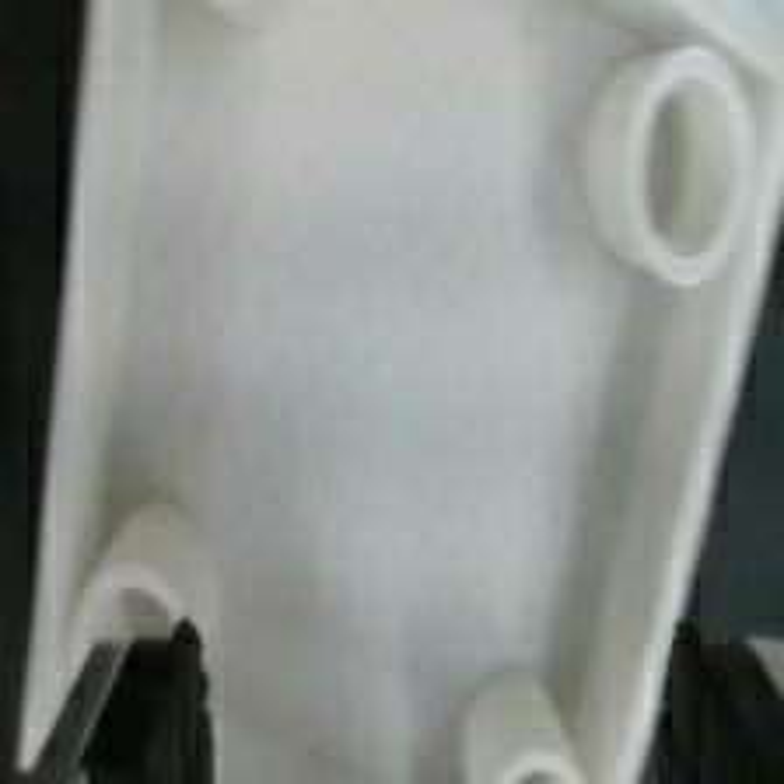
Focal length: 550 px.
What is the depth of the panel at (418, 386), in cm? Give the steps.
Actual size ≈ 19.4 cm
Edge pixels: (59, 353), (728, 415)
Apparent size = √((728 − 59)² + (415 − 353)²) = 672 px
Depth = focal length × actual size ÷ apparent size = 550 × 19.4 ÷ 672 = 15.9 cm
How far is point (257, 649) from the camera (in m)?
0.183
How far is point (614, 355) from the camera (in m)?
0.177
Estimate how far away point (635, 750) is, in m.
0.170
